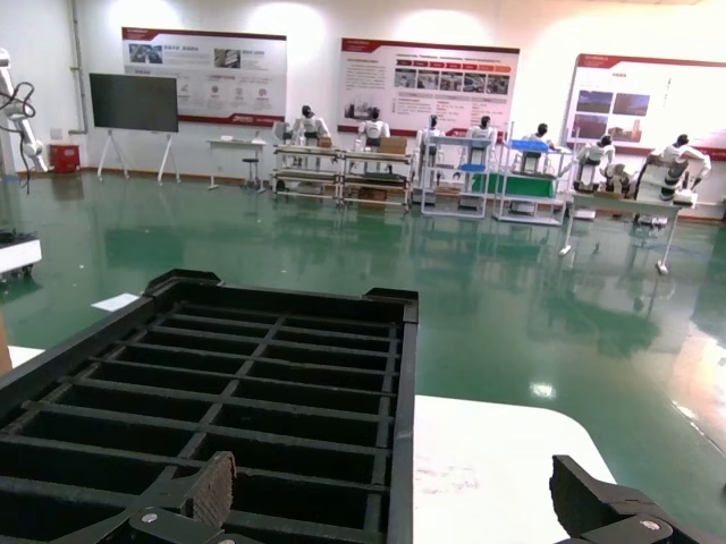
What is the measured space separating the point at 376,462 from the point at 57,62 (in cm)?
805.8

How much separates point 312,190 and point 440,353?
14.324ft

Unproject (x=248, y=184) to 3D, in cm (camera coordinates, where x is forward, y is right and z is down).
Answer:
(663.7, -173.8, -135.7)

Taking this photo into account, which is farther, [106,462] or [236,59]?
[236,59]

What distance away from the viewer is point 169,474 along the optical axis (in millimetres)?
299

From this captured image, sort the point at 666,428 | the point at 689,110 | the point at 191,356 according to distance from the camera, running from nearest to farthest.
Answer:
the point at 191,356 < the point at 666,428 < the point at 689,110

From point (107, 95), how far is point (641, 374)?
7.257m

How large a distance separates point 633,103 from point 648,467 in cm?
558.9

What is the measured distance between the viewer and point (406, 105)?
626.8cm

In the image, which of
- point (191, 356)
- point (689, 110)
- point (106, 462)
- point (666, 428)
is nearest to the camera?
point (106, 462)

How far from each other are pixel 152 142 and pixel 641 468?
7148 mm

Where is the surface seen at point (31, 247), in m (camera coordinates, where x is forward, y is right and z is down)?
(2.905, -2.208, -0.181)

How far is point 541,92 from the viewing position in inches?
236.69

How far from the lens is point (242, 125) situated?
21.464 feet

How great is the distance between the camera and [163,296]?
547 mm

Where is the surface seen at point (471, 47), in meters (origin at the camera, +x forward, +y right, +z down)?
(5.970, 1.433, -3.086)

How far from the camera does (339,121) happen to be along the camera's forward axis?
6415mm

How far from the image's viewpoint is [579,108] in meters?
5.918

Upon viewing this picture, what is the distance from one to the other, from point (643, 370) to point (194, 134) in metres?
6.435

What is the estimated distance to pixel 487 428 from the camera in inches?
22.60

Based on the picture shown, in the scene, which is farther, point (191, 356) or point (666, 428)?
point (666, 428)

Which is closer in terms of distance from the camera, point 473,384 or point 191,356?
point 191,356

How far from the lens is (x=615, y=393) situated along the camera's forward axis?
2203 millimetres
